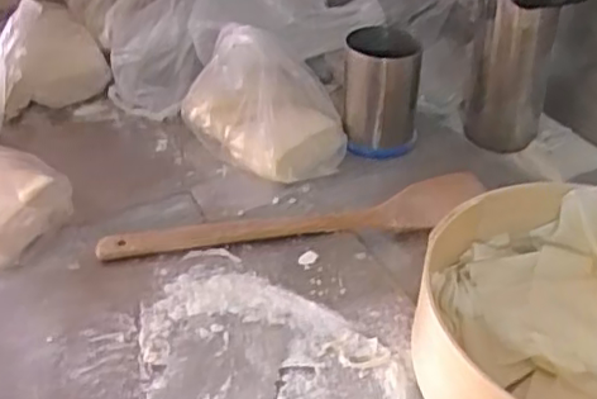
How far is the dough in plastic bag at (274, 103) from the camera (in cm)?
79.9
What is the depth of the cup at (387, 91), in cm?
82.4
